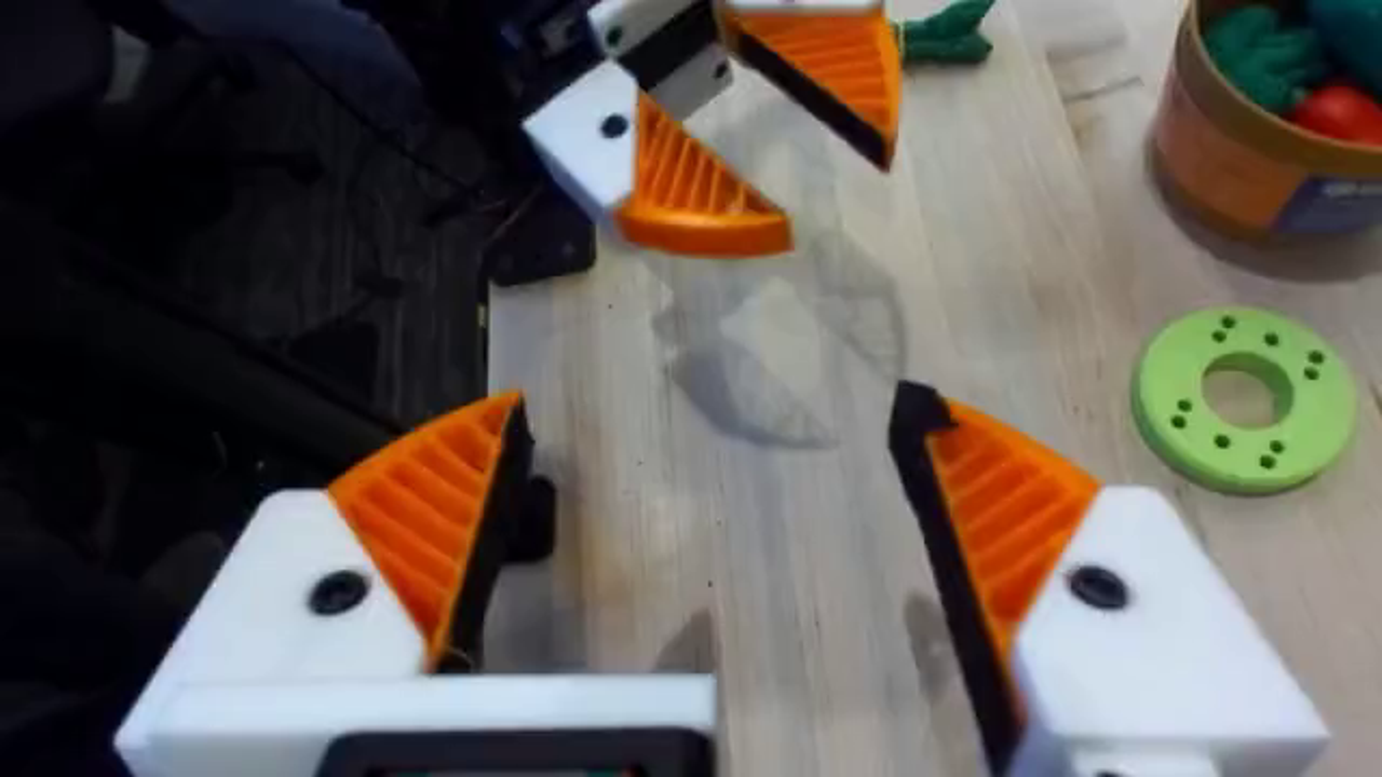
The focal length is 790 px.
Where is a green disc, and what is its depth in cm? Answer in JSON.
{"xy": [1236, 460], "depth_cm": 35.3}
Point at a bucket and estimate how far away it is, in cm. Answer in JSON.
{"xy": [1275, 182], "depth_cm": 35.0}
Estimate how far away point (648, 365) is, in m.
0.456
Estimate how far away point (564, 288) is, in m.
0.488
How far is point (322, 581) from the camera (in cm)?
14.1
